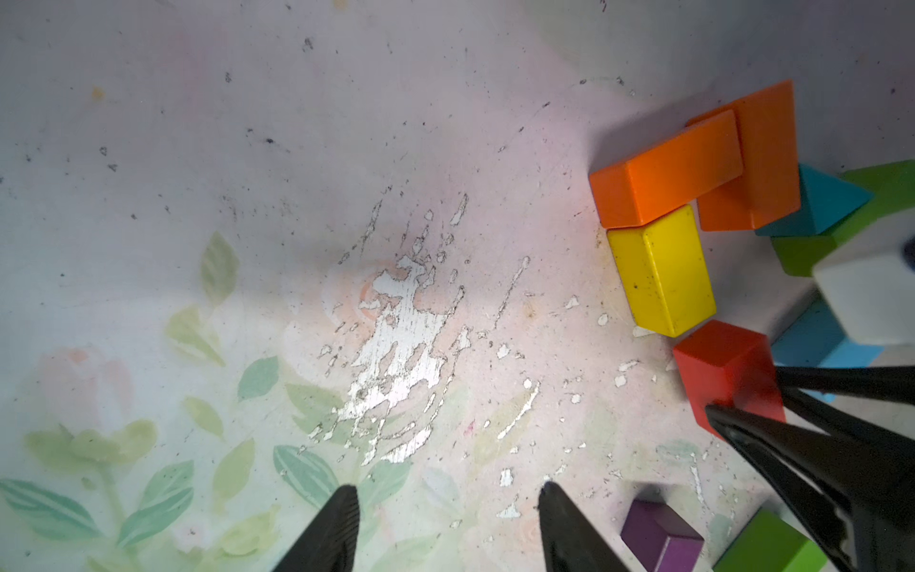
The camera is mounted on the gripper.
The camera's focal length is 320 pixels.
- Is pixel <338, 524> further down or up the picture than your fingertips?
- down
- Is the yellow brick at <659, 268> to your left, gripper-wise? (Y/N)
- N
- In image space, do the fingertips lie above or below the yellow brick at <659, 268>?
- below
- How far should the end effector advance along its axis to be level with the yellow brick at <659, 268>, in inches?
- 3.4 inches
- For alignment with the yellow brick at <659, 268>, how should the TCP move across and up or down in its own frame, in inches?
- right: 4.1 inches and up: 1.2 inches
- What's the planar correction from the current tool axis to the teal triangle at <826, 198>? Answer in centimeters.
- right: 19.7 centimeters and up: 5.8 centimeters
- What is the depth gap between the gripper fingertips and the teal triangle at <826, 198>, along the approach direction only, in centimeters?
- 11.0 centimeters
